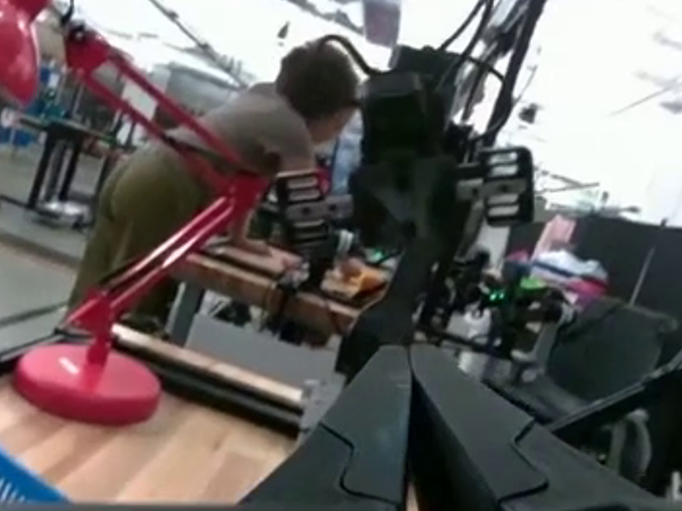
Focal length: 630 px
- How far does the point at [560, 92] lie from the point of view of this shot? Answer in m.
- 5.007 meters
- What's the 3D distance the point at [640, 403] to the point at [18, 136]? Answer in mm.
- 6354 millimeters
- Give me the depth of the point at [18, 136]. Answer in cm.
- 594.4 centimeters
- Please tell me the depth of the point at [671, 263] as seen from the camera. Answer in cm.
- 370.7 centimeters
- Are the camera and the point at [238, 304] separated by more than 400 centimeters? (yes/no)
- No
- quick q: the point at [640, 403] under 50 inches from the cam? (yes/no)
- Yes
